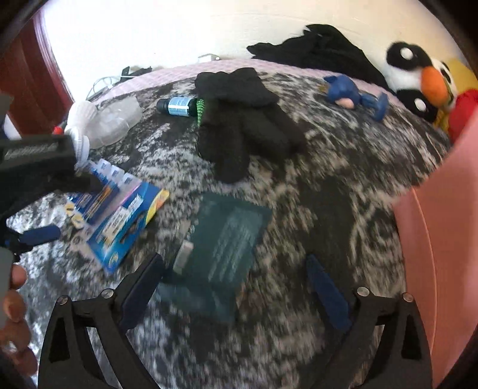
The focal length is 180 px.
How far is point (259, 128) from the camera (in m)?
0.153
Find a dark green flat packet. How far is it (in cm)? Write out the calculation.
Location: (221, 248)
Edge pixels: (181, 243), (250, 268)
Size in the image = sqrt((250 - 181)^2 + (268 - 243)^2) = 73 px
True size ≈ 4.9 cm
Distance = focal length * true size / size in the image = 180 * 4.9 / 73 = 12.1 cm
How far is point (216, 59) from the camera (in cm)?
38.9
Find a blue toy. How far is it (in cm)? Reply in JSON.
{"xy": [352, 95], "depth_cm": 18.7}
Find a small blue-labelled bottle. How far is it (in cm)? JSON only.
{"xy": [179, 107], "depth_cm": 19.8}
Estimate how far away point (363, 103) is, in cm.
19.3
